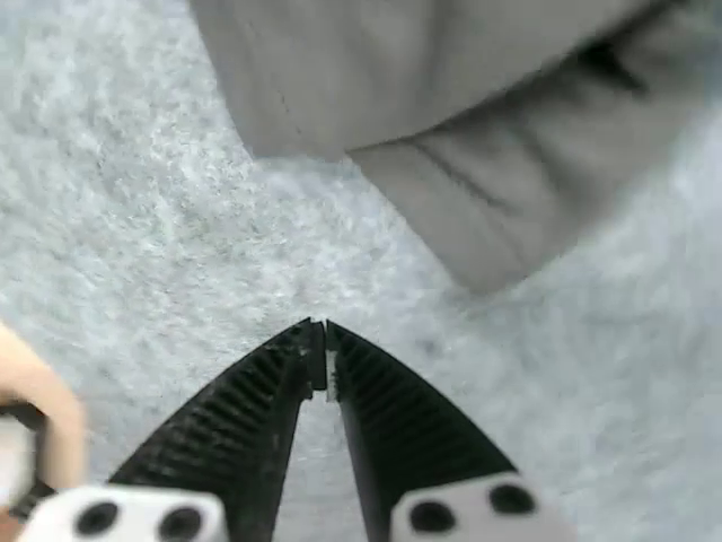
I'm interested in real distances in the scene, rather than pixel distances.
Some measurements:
how far away is the spot at column 339, row 343 from the spot at column 575, row 494
Use a full sentence. Answer: Going straight from the spot at column 575, row 494 to the spot at column 339, row 343 covers 12.7 centimetres.
Work out which of the spot at column 210, row 208 and the spot at column 339, row 343 is closer to the camera. Use a full sentence. Answer: Measured from the camera, the closer of the spot at column 210, row 208 and the spot at column 339, row 343 is the spot at column 339, row 343.
Could you estimate how far the spot at column 102, row 123 is from the camera? Use a full sentence. Answer: The depth of the spot at column 102, row 123 is 14.4 centimetres.
What is the distance between the camera and the spot at column 555, row 221? Use a full sentence. Answer: The estimated depth of the spot at column 555, row 221 from the camera is 13.7 centimetres.
how far apart the spot at column 332, row 26 and the spot at column 102, row 123
Use a full sentence. Answer: The 3D distance between the spot at column 332, row 26 and the spot at column 102, row 123 comes to 7.1 centimetres.
How long would a straight line from the spot at column 649, row 210 to the spot at column 210, row 208 be? Use a full sentence. Answer: The real-world distance between the spot at column 649, row 210 and the spot at column 210, row 208 is approximately 12.0 centimetres.
Need to know how much deeper the spot at column 575, row 494 is than the spot at column 649, row 210. Use a full sentence. Answer: The spot at column 575, row 494 is farther from the camera than the spot at column 649, row 210 by 6.1 centimetres.
At what distance from the camera does the spot at column 332, row 26 appear? Use a full sentence. Answer: From where the picture was taken, the spot at column 332, row 26 is about 12.0 centimetres away.
